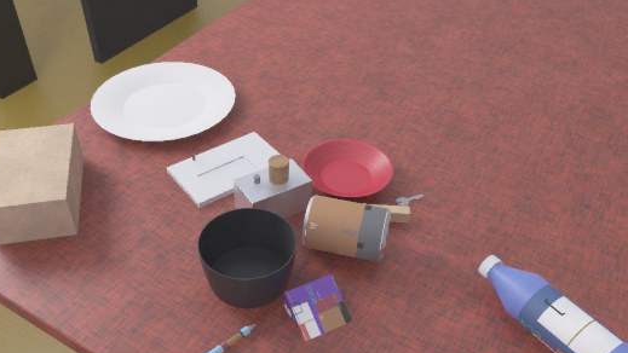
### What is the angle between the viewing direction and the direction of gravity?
50 degrees

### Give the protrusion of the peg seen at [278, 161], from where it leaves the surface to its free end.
3 centimeters

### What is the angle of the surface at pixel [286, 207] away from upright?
0 degrees

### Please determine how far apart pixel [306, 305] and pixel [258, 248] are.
13 centimeters

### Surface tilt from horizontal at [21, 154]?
0 degrees

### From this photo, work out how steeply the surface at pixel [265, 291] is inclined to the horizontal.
81 degrees

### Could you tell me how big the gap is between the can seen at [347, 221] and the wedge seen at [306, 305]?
4 centimeters

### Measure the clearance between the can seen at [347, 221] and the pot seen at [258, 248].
2 centimeters

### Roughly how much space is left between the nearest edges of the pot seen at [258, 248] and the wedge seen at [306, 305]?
1 centimeter

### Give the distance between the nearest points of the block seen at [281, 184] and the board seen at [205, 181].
3 centimeters

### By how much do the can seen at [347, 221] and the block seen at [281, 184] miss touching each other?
3 centimeters

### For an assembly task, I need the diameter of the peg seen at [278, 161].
3 centimeters

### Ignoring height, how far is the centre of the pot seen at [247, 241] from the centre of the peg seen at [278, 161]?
15 centimeters

